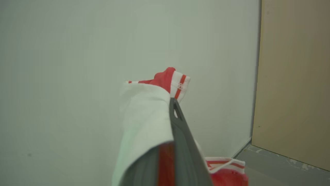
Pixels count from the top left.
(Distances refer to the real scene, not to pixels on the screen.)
**Tell me the distance between the spot at (93, 30) and the spot at (256, 131).**
1280 mm

**is the spot at (93, 30) more distant from the lens than the spot at (133, 36)
(Y/N)**
N

**How long would a straight line from the spot at (83, 45) to the spot at (263, 39) be?**
1100 mm

**distance camera the spot at (37, 58)**
273 mm

**Compare the depth of the spot at (83, 45) and the spot at (263, 39). Which is farther?**
the spot at (263, 39)

**How far off is the spot at (289, 99) from whoever took this picture?**
817 mm

**Please give distance of the spot at (37, 58) from the spot at (133, 36).**
251 mm

